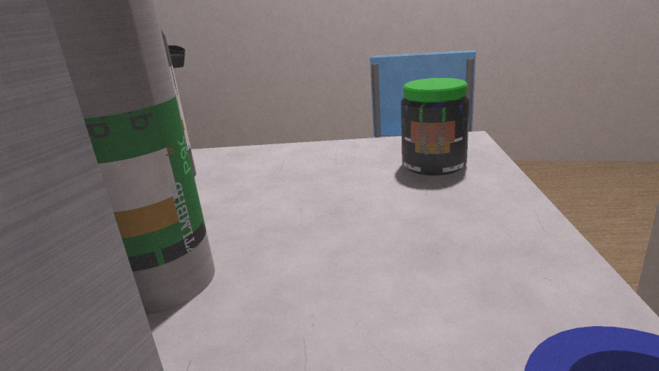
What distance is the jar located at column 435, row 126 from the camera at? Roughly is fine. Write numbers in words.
Fifty centimetres

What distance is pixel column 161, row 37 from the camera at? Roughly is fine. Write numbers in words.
Thirty centimetres

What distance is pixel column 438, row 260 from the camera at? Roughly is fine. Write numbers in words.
Thirty-six centimetres

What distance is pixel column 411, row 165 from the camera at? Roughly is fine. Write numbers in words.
Fifty-four centimetres

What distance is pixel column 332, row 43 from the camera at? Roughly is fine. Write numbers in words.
Two hundred eighty-four centimetres

